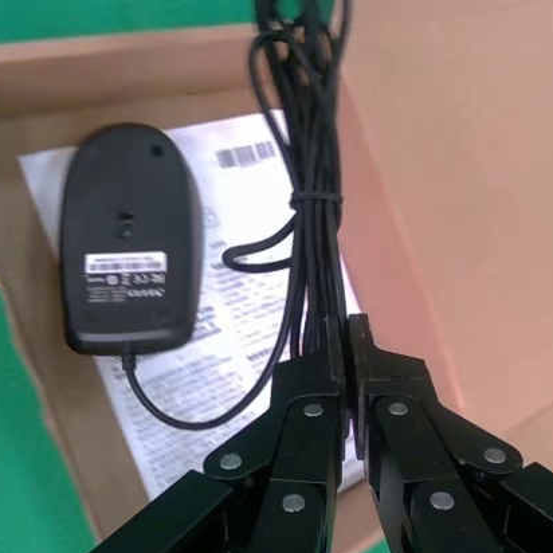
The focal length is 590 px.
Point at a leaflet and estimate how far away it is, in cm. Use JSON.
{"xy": [251, 148], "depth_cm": 32.6}
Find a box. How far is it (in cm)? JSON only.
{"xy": [3, 67], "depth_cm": 22.5}
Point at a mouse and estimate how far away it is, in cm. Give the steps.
Position in the image: (129, 242)
Opposite edges: (131, 124), (131, 355)
Span in the image = 355 - 124 = 231 px
Real span ≈ 10.7 cm
Distance from the camera = focal length · real span / span in the image = 590 · 10.7 / 231 = 27.3 cm
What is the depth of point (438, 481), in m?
0.094
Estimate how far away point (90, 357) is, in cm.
26.9
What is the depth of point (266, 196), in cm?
32.6
